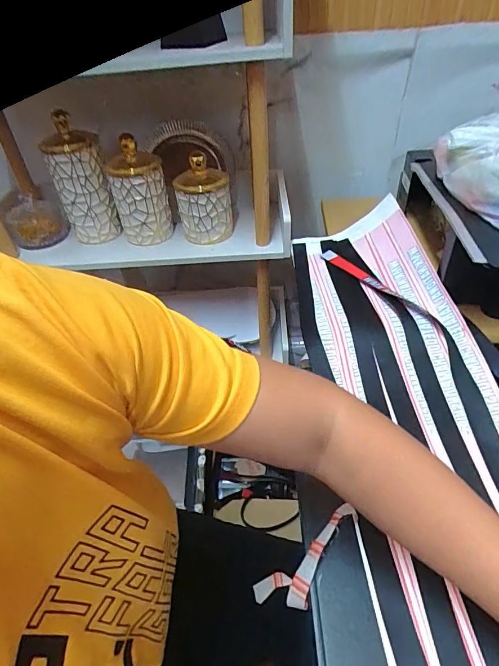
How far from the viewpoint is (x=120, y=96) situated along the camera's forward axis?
96.9 cm

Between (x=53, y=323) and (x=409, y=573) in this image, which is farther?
(x=409, y=573)

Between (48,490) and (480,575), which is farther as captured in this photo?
(480,575)

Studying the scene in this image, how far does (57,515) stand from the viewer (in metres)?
0.222

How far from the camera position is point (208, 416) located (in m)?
0.269

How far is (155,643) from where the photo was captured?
0.326m

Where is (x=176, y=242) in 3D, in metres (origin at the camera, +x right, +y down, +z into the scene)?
(-0.151, -0.188, 0.828)

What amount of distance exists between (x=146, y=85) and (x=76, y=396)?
3.115ft

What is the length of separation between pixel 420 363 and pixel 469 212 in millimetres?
218

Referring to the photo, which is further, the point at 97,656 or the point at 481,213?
the point at 481,213

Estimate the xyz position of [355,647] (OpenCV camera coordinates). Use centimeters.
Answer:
(8.9, 26.5, 33.8)

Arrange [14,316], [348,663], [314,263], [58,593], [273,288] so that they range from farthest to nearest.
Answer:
[273,288]
[314,263]
[348,663]
[58,593]
[14,316]

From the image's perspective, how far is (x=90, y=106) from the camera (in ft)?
3.356

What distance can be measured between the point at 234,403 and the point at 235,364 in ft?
0.092

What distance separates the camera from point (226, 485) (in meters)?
1.049

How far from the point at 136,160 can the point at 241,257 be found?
0.909ft

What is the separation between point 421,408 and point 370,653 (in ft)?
0.878

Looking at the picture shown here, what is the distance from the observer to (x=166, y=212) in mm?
827

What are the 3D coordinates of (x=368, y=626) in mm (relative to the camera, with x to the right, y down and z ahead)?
(103, 254, 347)

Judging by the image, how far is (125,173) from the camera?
0.765 metres

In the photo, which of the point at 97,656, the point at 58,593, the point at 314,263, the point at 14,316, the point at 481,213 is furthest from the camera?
the point at 314,263

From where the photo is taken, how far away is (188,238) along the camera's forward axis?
817 millimetres

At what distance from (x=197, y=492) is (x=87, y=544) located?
66.9cm
